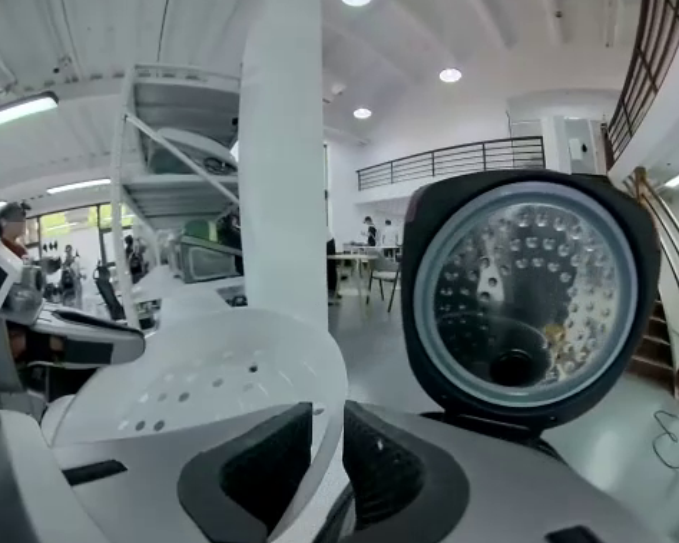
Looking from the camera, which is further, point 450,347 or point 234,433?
point 450,347

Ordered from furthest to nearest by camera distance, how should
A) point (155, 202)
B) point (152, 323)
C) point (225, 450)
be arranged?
point (152, 323)
point (155, 202)
point (225, 450)

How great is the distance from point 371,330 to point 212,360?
228.5 centimetres

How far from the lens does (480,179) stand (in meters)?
0.164

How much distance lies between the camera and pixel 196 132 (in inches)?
38.97

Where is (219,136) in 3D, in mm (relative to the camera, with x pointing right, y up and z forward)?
(-694, 825, 1098)

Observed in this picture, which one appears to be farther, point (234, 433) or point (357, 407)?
point (357, 407)

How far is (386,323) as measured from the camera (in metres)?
2.489

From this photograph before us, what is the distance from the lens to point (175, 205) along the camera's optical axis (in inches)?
39.27

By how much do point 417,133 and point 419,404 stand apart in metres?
6.571

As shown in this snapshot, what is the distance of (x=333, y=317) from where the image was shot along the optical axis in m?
2.725

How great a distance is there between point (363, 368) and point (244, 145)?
65.63 inches

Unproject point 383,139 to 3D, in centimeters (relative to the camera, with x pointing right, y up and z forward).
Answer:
(134.9, 404.9, 618.2)

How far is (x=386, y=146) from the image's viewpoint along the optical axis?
6227 mm

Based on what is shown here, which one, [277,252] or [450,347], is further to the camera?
[277,252]

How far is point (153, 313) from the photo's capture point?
1380 millimetres

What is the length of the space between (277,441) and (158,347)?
0.519ft

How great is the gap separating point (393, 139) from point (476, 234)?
23.465 ft

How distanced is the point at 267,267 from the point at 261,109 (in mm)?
536

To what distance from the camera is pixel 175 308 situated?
5.170 feet

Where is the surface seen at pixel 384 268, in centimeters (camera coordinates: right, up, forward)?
(56.8, 4.1, 270.7)

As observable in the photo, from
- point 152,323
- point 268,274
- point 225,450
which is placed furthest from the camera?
point 152,323

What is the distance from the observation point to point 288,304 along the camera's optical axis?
2.437ft
